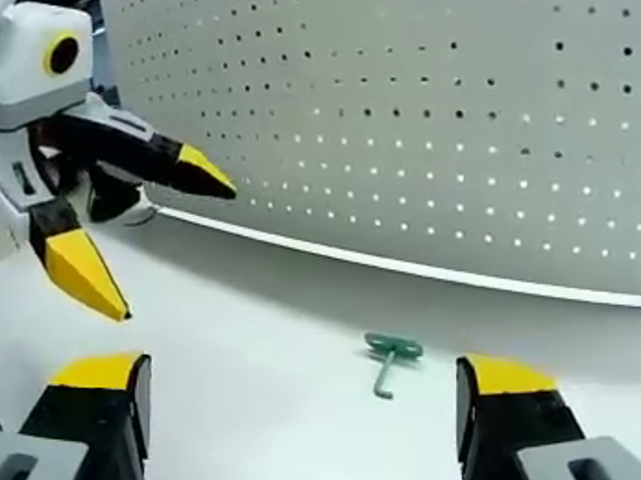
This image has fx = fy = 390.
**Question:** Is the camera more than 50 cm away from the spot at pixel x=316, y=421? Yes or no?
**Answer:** No

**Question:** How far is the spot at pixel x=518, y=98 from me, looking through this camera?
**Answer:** 23.8 cm

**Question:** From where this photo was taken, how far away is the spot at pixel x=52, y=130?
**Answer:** 20.3 cm

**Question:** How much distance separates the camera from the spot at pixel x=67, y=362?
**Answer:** 29.5 cm

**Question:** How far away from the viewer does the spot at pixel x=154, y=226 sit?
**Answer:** 53.2 cm

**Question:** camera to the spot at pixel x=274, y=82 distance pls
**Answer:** 34.0 cm

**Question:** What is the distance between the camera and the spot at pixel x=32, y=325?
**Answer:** 34.1 cm

